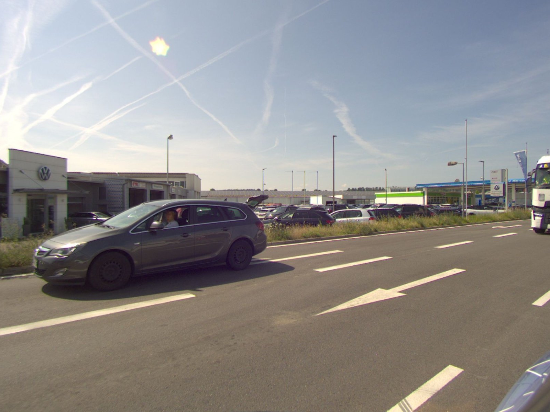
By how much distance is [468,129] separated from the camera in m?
27.3

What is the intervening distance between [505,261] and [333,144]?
80.4 ft

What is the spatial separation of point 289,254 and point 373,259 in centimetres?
221

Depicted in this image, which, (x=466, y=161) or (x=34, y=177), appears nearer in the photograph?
(x=34, y=177)

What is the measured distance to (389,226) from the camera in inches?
660

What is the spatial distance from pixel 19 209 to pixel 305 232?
58.1ft

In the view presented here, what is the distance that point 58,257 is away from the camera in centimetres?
570

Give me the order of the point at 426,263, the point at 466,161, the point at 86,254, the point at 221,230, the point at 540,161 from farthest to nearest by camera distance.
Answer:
the point at 466,161
the point at 540,161
the point at 426,263
the point at 221,230
the point at 86,254

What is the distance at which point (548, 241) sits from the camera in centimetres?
1343

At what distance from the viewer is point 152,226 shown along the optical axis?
618 cm

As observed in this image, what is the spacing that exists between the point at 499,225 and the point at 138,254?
23.0 m

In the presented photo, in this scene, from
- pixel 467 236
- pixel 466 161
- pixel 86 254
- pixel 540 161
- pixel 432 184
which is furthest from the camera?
pixel 432 184

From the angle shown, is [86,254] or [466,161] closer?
[86,254]

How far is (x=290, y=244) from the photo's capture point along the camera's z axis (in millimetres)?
11347

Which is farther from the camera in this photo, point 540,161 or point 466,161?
point 466,161

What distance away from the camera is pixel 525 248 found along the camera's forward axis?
11.2 metres

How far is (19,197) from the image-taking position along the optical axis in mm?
19715

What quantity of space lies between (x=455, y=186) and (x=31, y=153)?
79.3 m

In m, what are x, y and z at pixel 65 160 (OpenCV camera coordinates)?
(-14.75, -3.09, 23.45)

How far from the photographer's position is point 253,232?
24.7 ft

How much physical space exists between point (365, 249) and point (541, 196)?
12.1m

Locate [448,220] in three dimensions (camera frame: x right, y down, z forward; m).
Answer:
(10.59, 0.83, 21.27)

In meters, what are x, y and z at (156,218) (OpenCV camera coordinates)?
(-2.18, 0.22, 6.20)
